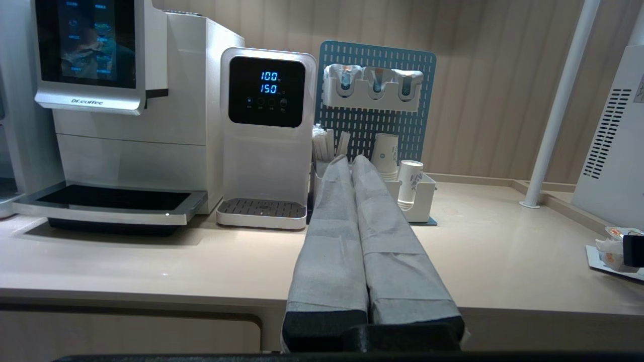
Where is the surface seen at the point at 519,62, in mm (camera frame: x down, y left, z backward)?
(-399, -638, -1067)

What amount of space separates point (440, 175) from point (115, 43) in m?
1.004

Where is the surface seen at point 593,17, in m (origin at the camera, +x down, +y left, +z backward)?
(-0.425, -0.685, -0.835)

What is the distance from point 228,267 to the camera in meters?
0.541

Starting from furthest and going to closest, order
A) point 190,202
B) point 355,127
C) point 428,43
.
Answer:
point 428,43 → point 355,127 → point 190,202

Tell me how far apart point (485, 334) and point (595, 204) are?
637 millimetres

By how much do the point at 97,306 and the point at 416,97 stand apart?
702 mm

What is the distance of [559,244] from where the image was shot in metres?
0.753

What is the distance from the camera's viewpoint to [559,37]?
1049 mm

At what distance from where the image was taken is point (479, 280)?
1.872 ft

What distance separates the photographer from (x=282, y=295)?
484 millimetres

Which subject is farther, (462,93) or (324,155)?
(462,93)

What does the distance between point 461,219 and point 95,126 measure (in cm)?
84.0

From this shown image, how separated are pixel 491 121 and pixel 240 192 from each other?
0.883m

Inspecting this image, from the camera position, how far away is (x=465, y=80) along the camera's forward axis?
1.078 meters

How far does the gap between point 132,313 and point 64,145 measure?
40.1 cm

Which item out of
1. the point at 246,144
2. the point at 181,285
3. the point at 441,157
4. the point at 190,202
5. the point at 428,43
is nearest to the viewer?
the point at 181,285

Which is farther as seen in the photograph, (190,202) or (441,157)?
(441,157)

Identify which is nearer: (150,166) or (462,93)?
(150,166)

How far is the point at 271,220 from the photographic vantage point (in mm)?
683

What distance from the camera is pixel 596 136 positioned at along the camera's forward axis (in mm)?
898

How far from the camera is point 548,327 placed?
0.519 meters

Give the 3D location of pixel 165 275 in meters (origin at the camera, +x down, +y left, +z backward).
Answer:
(0.139, 0.243, -0.505)
